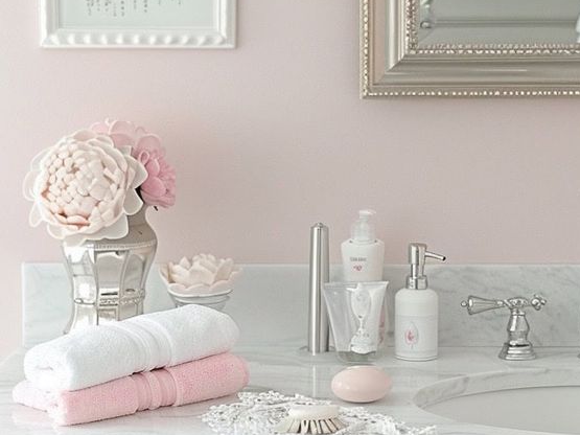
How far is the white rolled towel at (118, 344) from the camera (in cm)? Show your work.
Endpoints: (22, 373), (232, 319)
Actual size ≈ 26.4 cm
Apparent size = √((232 − 22)² + (373 − 319)²) = 217 px
Focal length ≈ 1300 px
Depth = focal length × actual size ÷ apparent size = 1300 × 26.4 ÷ 217 = 158.2 cm
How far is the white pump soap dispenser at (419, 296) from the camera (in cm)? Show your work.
Endpoints: (422, 244), (413, 361)
Actual size ≈ 16.9 cm
Apparent size = √((422 − 413)² + (361 − 244)²) = 117 px
Depth = focal length × actual size ÷ apparent size = 1300 × 16.9 ÷ 117 = 187.8 cm
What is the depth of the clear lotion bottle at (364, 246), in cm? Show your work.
Endpoints: (362, 209), (362, 283)
Actual size ≈ 10.7 cm
Apparent size = 283 − 209 = 74 px
Depth = focal length × actual size ÷ apparent size = 1300 × 10.7 ÷ 74 = 188.0 cm
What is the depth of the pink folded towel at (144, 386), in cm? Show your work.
Endpoints: (17, 403), (248, 374)
Actual size ≈ 28.6 cm
Apparent size = √((248 − 17)² + (403 − 374)²) = 233 px
Depth = focal length × actual size ÷ apparent size = 1300 × 28.6 ÷ 233 = 159.6 cm
